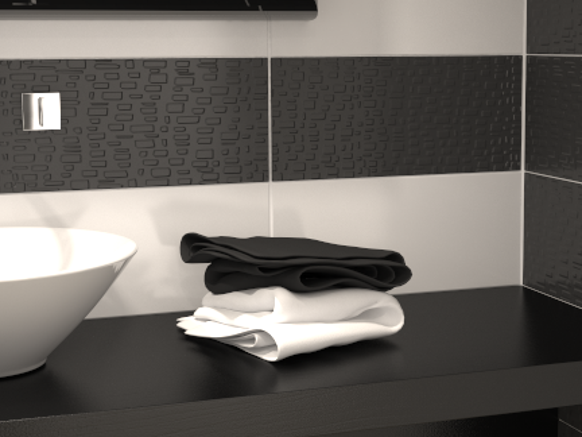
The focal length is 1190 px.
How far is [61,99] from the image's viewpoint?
2514mm

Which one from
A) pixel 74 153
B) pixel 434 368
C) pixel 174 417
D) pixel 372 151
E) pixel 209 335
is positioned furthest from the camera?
pixel 372 151

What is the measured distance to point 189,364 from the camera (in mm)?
2224

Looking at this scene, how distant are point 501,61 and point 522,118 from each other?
0.15 m

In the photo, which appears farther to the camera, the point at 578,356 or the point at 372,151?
the point at 372,151

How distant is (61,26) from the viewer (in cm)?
249

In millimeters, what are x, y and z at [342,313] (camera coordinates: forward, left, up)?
(2334, -102, -185)

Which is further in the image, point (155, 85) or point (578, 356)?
point (155, 85)

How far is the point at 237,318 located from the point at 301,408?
341 millimetres

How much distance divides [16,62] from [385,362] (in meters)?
0.98

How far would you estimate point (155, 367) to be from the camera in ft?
7.24

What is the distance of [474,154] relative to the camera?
111 inches

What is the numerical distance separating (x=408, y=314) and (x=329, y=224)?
0.95 feet

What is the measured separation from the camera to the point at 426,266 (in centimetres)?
282

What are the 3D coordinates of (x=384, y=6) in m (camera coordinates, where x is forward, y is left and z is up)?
(2.70, -0.21, 0.48)

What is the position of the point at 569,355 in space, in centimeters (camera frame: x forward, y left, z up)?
(226, -53, -26)

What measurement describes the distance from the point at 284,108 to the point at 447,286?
592mm

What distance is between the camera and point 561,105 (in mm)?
2679

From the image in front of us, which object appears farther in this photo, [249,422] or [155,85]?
[155,85]

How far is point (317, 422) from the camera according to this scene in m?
2.07

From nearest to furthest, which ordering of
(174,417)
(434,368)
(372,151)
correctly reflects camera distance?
(174,417) → (434,368) → (372,151)

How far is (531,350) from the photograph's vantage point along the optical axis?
7.54 ft

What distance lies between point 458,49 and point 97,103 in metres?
0.85
